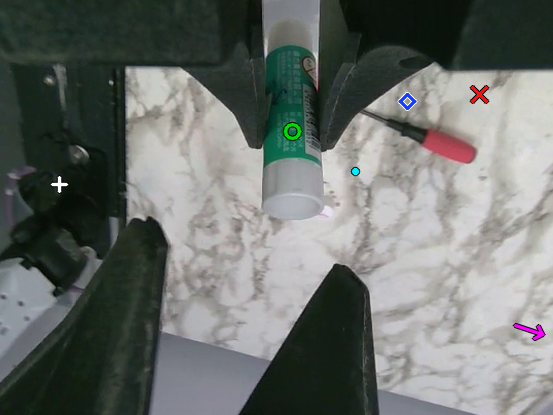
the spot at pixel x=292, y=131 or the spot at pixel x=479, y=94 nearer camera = spot at pixel x=292, y=131
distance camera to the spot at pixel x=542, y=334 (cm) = 59
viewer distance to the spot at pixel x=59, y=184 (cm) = 55
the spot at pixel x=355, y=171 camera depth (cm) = 48
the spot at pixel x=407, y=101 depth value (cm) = 41
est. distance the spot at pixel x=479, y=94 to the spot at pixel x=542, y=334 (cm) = 40
